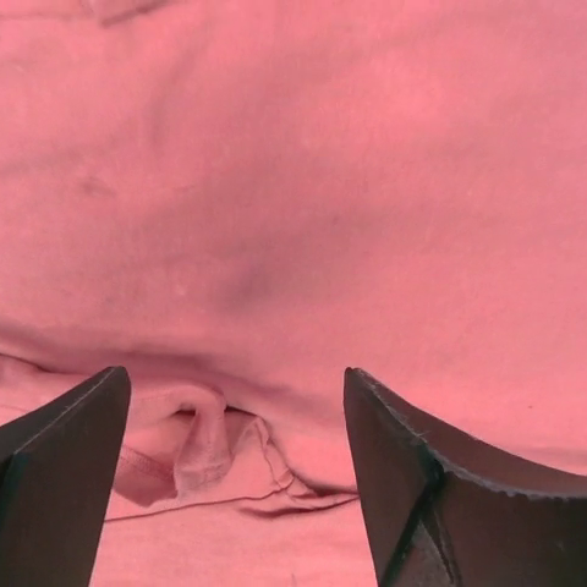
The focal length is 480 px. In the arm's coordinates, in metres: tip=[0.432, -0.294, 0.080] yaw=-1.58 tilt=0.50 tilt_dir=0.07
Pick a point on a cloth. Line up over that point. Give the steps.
Cloth: at (224, 198)
Where the gripper would land: (245, 307)
Gap right in the picture ≈ -0.008 m
Gap up in the picture ≈ 0.046 m
Picture right, in the arm's axes = (cos(yaw), sin(yaw)) = (cos(-1.58), sin(-1.58)) = (-0.009, -1.000)
Picture up, in the arm's axes = (-sin(yaw), cos(yaw)) = (1.000, -0.009)
Move = gap right · picture right + gap up · picture up = -0.008 · (-0.009, -1.000) + 0.046 · (1.000, -0.009) = (0.046, 0.008) m
New position = tip + move = (0.432, -0.294) + (0.046, 0.008) = (0.478, -0.286) m
Distance to move = √(0.046² + 0.008²) = 0.047 m
Lined up before moving (within 0.02 m)? 0.047 ≥ 0.02, so no
